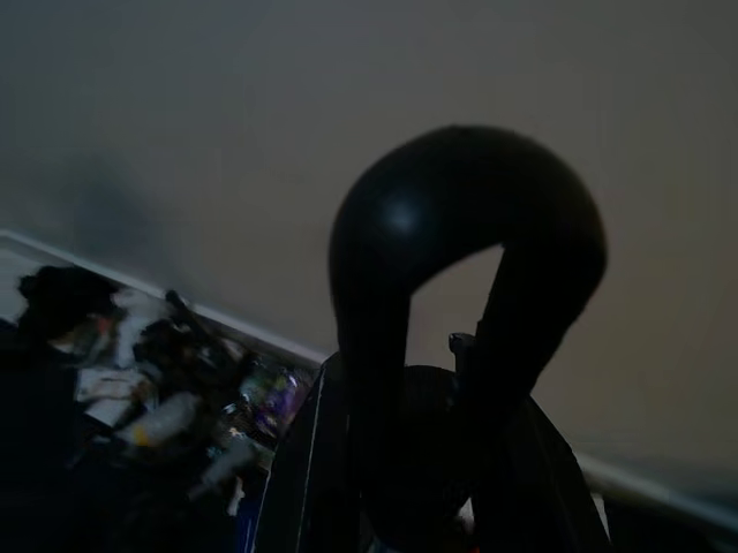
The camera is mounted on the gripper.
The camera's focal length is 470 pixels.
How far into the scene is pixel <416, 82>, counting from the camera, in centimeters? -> About 26.8 cm
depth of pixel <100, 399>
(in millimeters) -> About 767 mm
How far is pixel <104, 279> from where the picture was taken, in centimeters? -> About 87.4 cm
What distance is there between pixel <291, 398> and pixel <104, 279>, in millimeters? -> About 450 mm
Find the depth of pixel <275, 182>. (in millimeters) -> About 400 mm
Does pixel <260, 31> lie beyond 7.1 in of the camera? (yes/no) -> Yes
